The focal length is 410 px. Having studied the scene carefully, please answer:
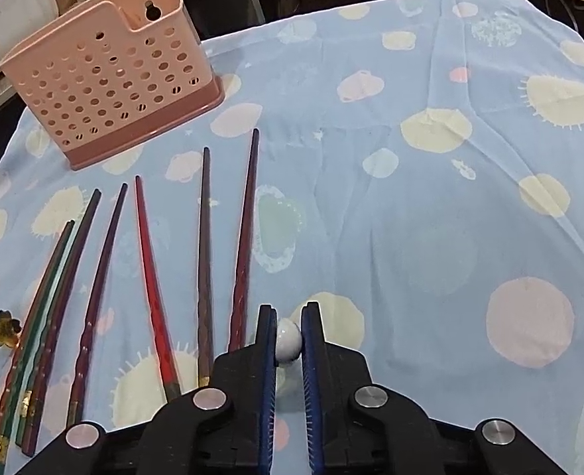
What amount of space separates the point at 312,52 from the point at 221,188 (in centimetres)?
18.9

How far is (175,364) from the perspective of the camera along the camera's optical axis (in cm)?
21.5

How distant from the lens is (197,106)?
0.381 meters

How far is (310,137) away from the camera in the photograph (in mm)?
304

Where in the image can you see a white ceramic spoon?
(288,342)

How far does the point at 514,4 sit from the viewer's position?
334 mm

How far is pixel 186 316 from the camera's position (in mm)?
235

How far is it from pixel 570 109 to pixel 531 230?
11.9cm

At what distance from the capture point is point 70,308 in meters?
0.266

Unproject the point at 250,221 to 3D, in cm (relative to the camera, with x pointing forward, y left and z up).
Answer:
(26.9, 2.7, 1.0)

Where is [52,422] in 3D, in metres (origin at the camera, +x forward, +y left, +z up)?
(0.207, 0.149, -0.118)

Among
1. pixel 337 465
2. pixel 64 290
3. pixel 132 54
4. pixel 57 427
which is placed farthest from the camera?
pixel 132 54

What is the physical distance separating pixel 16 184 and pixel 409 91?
17.39 inches

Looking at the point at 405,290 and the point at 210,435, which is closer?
the point at 210,435

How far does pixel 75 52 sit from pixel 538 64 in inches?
15.80

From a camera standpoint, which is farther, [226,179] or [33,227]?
[33,227]

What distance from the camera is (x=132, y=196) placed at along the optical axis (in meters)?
0.326

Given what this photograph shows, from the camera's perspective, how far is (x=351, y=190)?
10.19 inches
